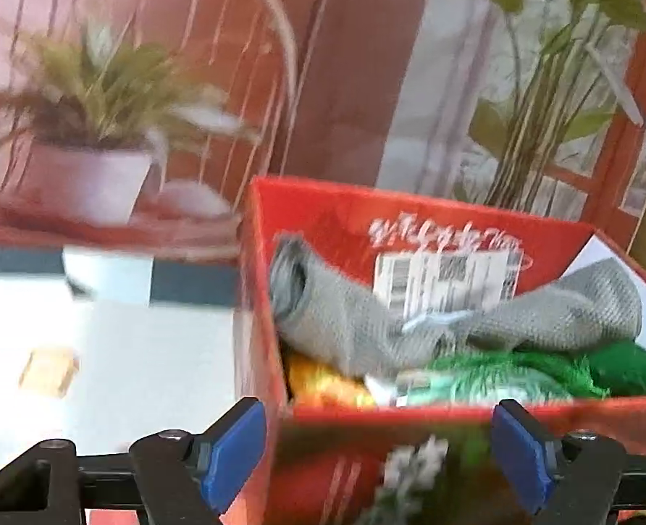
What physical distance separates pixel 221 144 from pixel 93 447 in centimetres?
38.4

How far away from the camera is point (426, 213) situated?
15.87 inches

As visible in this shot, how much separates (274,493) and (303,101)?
46.4 cm

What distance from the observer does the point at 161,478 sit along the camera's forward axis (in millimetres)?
82

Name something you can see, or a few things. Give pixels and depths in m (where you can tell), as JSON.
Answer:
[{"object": "red cardboard box", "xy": [480, 430]}, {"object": "table", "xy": [23, 343], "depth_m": 0.352}, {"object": "grey knitted cloth", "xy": [529, 316], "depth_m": 0.341}]

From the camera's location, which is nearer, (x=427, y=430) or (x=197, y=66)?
(x=427, y=430)

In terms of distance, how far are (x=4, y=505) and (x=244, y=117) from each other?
1.775 ft

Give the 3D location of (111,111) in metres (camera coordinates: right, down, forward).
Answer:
(-0.235, -0.165, 0.551)

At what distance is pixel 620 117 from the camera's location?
61.8 cm

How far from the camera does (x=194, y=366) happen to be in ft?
1.223

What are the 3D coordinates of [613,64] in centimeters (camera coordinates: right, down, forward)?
(36.1, -25.5, 58.1)

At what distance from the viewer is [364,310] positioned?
33.2 centimetres

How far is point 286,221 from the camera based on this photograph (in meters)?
0.388

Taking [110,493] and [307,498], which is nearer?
[110,493]

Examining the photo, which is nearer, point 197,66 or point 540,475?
point 540,475

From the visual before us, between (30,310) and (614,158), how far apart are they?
0.700 meters

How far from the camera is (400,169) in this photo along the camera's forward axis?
632 millimetres

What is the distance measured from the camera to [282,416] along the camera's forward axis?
178mm
